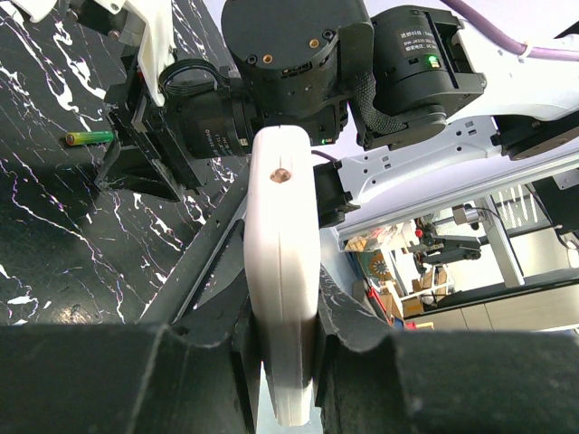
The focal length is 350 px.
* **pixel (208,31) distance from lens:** 616 millimeters
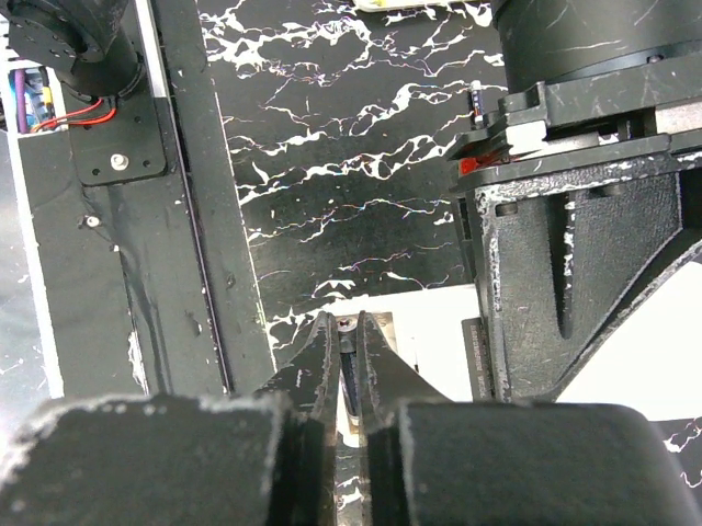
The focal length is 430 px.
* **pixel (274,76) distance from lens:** 402 millimeters
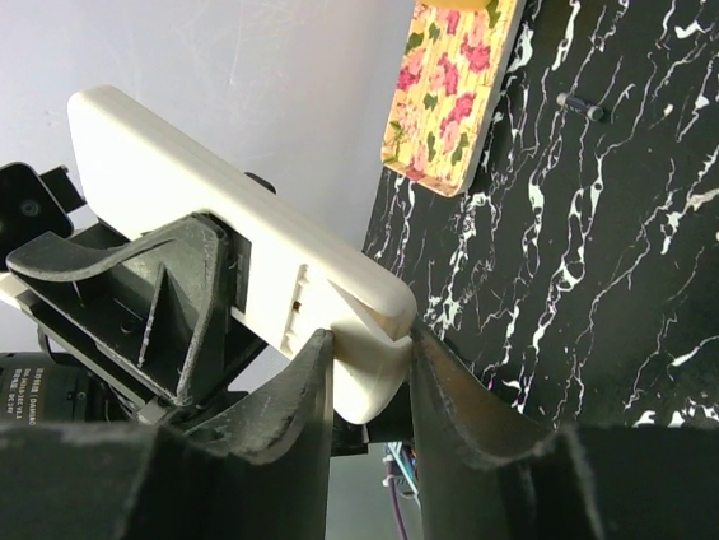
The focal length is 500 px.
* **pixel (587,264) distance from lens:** 354 millimeters
